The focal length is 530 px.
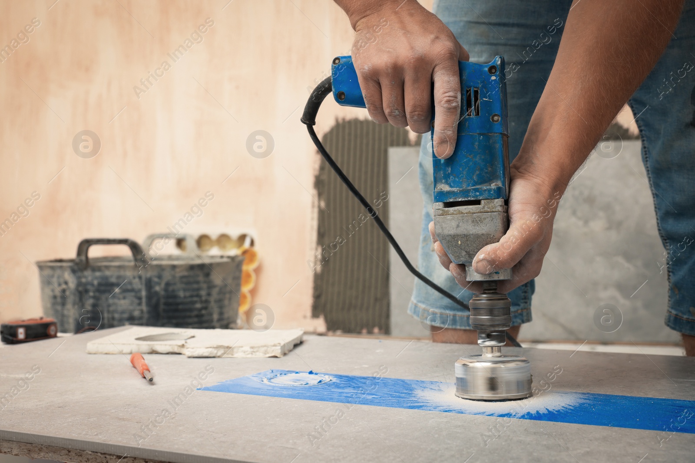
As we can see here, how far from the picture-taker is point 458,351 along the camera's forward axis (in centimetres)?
102

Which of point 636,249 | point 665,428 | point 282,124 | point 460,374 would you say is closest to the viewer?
point 665,428

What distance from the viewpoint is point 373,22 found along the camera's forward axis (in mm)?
746

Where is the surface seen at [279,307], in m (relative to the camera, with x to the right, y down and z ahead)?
(-0.38, 0.42, 2.93)

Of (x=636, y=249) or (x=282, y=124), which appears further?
(x=282, y=124)

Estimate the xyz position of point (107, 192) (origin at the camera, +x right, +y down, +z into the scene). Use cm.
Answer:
(-148, -24, 327)

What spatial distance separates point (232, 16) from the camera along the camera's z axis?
10.1 feet

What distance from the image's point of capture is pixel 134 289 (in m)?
1.59

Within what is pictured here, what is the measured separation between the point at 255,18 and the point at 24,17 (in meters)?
1.64

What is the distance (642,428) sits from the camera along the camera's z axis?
0.54 meters

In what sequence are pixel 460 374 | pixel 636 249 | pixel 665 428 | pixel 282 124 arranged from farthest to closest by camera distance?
pixel 282 124, pixel 636 249, pixel 460 374, pixel 665 428

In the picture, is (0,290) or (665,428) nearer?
(665,428)

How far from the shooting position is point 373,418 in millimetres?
594

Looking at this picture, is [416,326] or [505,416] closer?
[505,416]

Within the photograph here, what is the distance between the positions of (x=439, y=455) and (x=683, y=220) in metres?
0.92

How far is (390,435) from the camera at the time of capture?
1.76 feet

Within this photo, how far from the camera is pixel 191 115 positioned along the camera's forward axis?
10.4ft

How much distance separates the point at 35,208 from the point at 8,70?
917 mm

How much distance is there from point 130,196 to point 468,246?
297cm

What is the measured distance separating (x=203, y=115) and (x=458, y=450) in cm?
297

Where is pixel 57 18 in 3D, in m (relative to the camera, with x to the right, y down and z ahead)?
(-1.83, -1.35, 3.36)

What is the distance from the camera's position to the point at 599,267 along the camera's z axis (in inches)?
99.6

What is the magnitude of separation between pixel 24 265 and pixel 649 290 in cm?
354
